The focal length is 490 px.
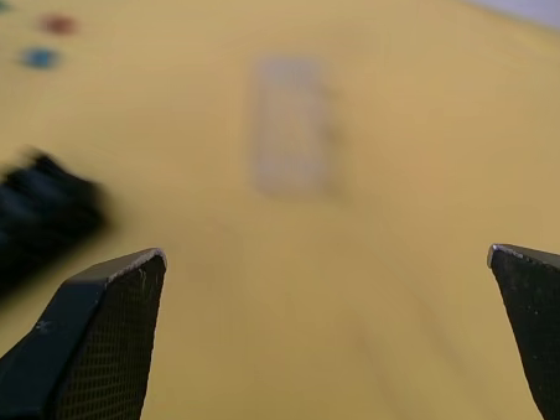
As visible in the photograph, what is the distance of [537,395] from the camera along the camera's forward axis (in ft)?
0.278

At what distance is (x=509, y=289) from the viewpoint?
0.096 metres

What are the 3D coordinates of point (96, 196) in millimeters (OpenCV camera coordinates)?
(-87, -7, 229)

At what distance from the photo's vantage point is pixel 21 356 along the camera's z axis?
0.061 metres

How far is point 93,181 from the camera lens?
0.788 ft

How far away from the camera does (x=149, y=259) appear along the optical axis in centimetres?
9.5

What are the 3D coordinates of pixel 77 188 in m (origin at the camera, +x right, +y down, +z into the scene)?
(-0.090, -0.009, 0.216)

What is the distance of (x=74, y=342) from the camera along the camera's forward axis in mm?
62

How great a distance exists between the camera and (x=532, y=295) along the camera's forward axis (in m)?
0.087

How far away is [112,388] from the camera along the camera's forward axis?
0.071m

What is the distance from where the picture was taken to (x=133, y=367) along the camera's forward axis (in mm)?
80
